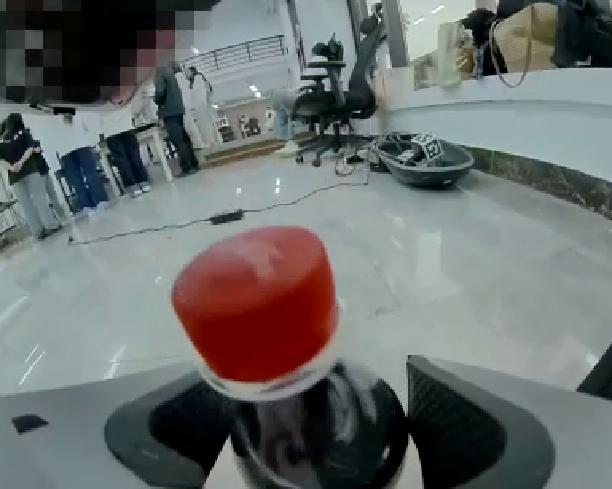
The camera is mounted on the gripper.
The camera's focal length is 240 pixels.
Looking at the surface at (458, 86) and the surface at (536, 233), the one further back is the surface at (458, 86).
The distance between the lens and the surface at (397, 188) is 33.7in.
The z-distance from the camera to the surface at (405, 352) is 10.8in.
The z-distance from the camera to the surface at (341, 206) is 31.2in.
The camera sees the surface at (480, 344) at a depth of 9.8in.
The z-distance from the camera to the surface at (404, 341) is 11.4in.
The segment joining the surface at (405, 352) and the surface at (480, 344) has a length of 3.9in.
